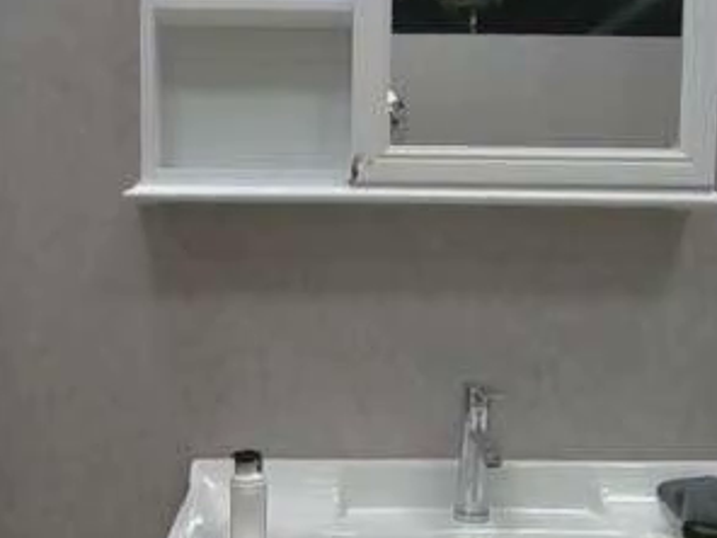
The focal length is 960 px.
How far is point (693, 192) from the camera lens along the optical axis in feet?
4.150

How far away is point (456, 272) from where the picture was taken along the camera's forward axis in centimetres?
134.6

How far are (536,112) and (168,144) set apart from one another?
49.7cm

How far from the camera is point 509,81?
1.274 metres

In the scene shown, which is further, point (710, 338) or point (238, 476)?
point (710, 338)

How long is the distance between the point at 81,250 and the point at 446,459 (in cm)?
59.4

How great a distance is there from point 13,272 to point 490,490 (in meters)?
0.733

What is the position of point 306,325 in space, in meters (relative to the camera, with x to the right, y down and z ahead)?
(-0.074, 0.082, 1.333)

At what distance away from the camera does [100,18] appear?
130.9 centimetres

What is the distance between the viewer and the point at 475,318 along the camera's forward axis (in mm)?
1349

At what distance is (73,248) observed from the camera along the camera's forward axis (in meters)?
1.307

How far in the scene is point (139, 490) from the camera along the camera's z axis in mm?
1316

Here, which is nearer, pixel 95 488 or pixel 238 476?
pixel 238 476

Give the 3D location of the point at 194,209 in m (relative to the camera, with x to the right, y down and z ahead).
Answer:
(-0.227, -0.081, 1.319)

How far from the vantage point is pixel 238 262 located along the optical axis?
4.346ft

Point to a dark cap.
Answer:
(248,461)

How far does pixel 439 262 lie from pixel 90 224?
1.603ft
